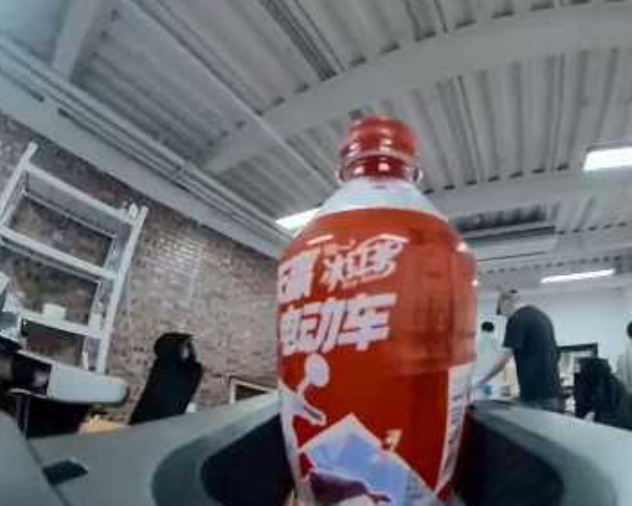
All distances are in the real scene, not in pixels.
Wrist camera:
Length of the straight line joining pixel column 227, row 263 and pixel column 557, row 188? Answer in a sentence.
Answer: The segment joining pixel column 227, row 263 and pixel column 557, row 188 has a length of 3.52 m.
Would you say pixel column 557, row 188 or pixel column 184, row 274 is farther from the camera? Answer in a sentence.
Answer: Comparing pixel column 184, row 274 and pixel column 557, row 188, the more distant object is pixel column 184, row 274.
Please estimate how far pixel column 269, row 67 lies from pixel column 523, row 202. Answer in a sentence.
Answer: A straight line from pixel column 269, row 67 to pixel column 523, row 202 would be 2.46 m long.
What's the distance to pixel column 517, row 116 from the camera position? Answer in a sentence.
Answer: Relative to the camera, pixel column 517, row 116 sits at a depth of 1.61 m.
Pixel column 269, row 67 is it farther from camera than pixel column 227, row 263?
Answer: no
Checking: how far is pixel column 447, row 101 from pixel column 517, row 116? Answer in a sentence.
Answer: Pixel column 447, row 101 and pixel column 517, row 116 sit about 0.58 m from each other.
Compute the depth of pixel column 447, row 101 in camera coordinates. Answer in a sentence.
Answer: Pixel column 447, row 101 lies at roughly 1.71 m from the camera.
